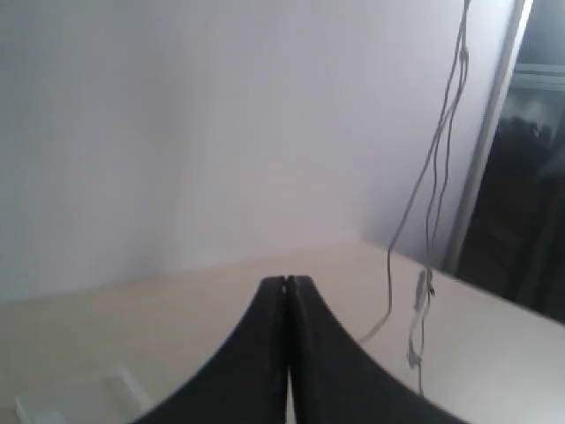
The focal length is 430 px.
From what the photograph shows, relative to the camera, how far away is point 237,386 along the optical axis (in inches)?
2.67

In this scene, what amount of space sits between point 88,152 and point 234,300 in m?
0.315

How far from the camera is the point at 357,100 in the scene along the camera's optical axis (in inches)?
36.87

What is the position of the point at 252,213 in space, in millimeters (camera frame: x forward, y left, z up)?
(851, 56, -41)

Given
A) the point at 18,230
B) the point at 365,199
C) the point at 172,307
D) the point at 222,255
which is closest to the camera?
the point at 18,230

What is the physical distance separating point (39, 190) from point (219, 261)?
0.349 metres

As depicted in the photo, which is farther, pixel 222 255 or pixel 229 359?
pixel 222 255

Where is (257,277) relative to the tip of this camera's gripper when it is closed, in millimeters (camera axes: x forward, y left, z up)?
(677, 44, -125)

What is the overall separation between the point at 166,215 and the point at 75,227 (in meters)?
0.142

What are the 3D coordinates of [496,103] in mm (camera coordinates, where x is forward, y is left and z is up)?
(1314, -648, 265)

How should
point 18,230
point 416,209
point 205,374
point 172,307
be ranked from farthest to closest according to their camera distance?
point 416,209, point 172,307, point 18,230, point 205,374

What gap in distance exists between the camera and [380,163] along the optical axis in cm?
107.8

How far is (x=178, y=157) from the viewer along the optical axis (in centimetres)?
70.5

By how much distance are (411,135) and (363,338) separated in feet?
2.075

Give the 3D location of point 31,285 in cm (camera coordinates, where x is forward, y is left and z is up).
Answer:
(63.0, 35.7, -13.4)

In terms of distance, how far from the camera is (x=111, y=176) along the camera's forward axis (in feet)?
2.117

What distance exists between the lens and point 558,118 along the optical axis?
63.01 inches

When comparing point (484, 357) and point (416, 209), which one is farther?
point (416, 209)

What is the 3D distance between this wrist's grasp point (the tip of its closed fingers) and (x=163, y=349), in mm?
494

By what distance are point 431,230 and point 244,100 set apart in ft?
2.918

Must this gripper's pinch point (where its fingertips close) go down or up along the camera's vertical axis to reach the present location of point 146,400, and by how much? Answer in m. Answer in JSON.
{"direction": "down", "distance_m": 0.192}

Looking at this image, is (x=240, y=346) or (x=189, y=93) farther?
(x=189, y=93)

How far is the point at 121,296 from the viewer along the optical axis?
66.5cm

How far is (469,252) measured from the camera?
185.6 cm

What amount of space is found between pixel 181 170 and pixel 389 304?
0.432m

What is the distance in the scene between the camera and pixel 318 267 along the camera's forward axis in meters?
0.886

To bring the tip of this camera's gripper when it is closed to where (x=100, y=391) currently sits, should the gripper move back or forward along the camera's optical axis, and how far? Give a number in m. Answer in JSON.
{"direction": "forward", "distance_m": 0.354}
